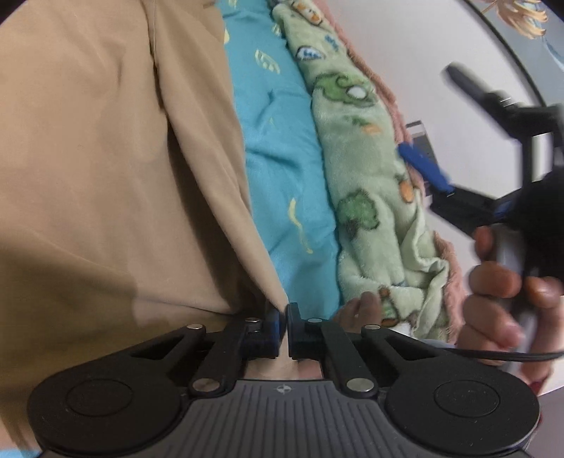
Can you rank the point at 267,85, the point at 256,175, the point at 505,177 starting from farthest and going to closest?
the point at 505,177
the point at 267,85
the point at 256,175

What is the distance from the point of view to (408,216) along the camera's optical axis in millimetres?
442

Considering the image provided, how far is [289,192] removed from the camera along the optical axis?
11.72 inches

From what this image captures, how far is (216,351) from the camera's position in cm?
7.8

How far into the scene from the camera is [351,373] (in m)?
0.07

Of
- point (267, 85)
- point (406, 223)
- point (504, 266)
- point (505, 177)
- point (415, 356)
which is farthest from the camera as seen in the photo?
point (505, 177)

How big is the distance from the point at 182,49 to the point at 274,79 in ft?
1.04

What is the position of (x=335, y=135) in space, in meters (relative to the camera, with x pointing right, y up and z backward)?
(0.101, 0.219, -0.481)

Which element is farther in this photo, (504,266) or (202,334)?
(504,266)

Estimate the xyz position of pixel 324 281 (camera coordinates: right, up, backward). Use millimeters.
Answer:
(53, -46, -349)

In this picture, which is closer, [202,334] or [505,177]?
[202,334]

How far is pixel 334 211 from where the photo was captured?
45.5cm

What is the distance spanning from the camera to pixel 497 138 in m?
0.60

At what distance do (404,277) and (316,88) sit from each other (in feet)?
1.49

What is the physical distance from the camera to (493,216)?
0.533ft

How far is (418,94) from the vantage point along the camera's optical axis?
0.72 meters

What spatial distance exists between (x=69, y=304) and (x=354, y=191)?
42.6 cm

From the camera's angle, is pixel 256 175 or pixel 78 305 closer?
pixel 78 305

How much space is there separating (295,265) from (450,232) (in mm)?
694

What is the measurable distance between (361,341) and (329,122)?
505 millimetres

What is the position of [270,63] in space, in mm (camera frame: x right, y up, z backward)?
(-27, 360, -428)

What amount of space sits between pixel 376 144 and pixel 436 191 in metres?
0.28

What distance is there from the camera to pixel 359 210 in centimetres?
42.7
